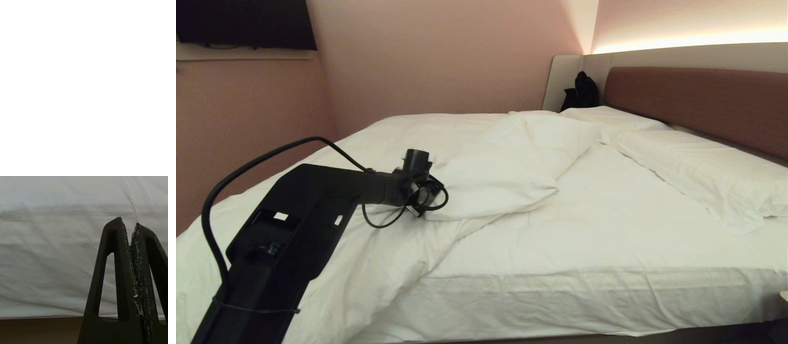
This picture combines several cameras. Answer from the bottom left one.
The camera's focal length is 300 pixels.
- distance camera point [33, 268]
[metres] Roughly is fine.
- 0.52 metres
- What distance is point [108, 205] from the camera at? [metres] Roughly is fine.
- 0.46 metres
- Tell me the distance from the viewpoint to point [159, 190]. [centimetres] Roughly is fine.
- 47 centimetres
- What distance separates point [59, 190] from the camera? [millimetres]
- 486 millimetres
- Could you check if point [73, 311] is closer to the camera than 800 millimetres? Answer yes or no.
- Yes
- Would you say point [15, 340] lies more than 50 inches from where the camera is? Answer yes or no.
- No
